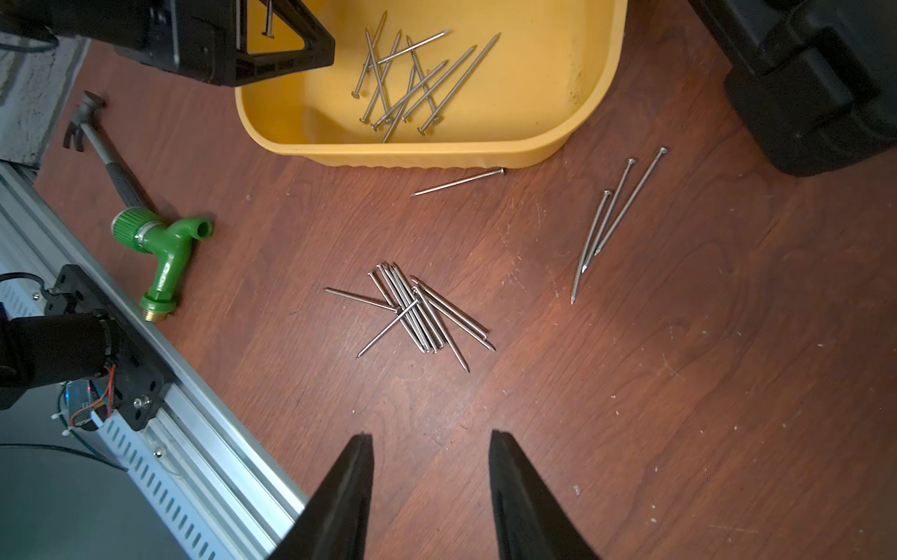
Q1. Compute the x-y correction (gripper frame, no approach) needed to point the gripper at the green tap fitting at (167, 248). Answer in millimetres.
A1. Left 254 millimetres, then down 24 millimetres

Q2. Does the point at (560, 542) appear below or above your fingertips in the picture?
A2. Below

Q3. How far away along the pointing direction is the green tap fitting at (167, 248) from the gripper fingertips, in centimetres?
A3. 21.3 centimetres

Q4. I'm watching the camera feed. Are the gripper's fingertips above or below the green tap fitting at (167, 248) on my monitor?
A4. Below

